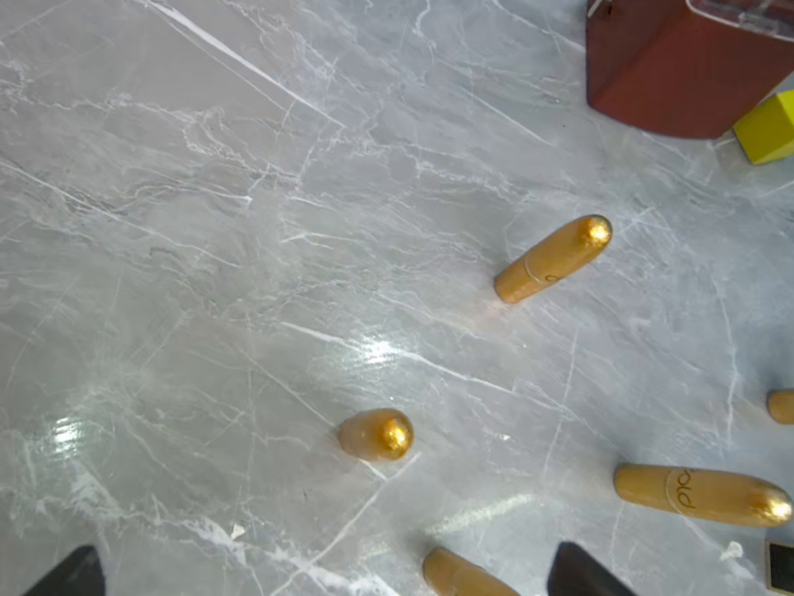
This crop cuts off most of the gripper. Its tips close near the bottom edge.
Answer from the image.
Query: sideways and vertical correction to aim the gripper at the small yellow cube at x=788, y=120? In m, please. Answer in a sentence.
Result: Go 0.272 m to the right and 0.057 m up.
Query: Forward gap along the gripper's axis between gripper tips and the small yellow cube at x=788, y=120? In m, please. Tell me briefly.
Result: 0.227 m or so.
